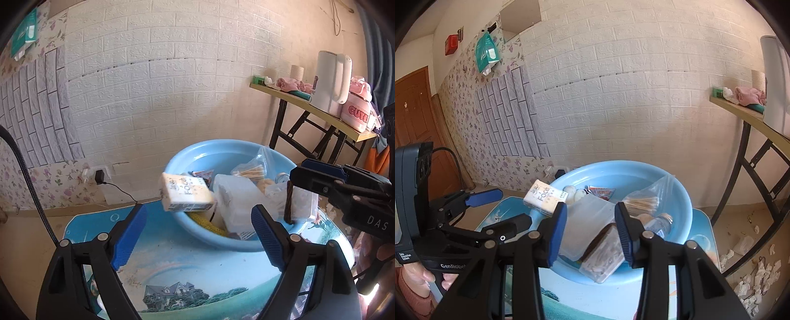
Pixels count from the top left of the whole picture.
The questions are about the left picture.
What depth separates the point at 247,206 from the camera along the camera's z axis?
165 mm

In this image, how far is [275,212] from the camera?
158 millimetres

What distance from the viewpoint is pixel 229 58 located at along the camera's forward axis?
56.1 centimetres

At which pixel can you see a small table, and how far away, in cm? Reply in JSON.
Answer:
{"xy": [172, 272], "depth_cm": 18.3}

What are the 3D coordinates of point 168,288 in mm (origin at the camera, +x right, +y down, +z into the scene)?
(-44, 179, 162)

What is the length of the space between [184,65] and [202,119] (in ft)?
0.93

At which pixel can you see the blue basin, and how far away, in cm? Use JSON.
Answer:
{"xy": [194, 229], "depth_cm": 15.3}

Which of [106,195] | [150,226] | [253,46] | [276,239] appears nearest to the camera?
[276,239]

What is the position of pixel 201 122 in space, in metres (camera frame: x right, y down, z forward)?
(0.017, -0.208, 0.723)

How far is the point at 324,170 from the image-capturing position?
0.12m

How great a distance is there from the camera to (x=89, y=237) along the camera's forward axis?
0.21 meters

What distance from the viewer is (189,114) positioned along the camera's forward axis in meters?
0.68

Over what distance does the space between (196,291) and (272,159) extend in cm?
28.7

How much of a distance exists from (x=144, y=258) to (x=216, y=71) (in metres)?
0.71

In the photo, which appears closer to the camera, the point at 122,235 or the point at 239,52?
the point at 122,235

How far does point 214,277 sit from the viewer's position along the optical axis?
0.18m

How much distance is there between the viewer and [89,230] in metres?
0.22

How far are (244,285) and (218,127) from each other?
71.2 centimetres

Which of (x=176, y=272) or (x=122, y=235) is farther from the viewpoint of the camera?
(x=176, y=272)

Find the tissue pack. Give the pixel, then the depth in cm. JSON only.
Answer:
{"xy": [186, 195], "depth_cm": 17.0}
